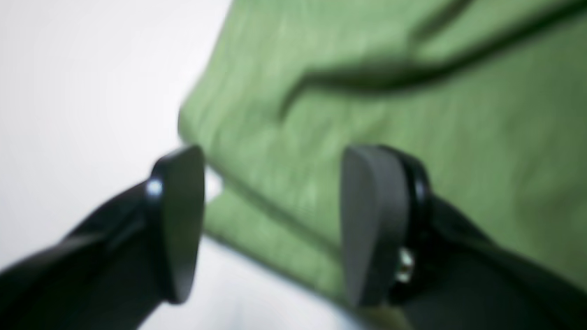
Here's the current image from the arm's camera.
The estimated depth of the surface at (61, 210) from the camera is 198 mm.
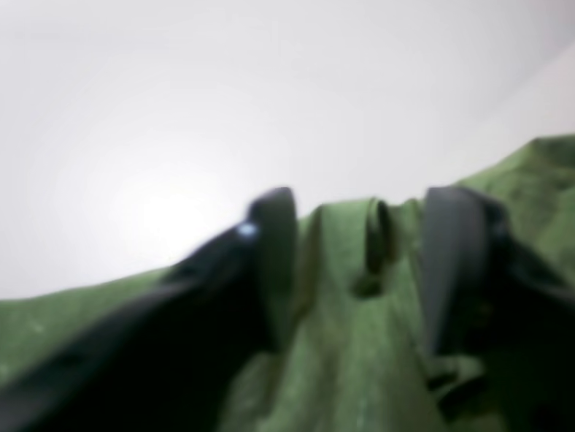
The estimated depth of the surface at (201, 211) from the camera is 237 mm.
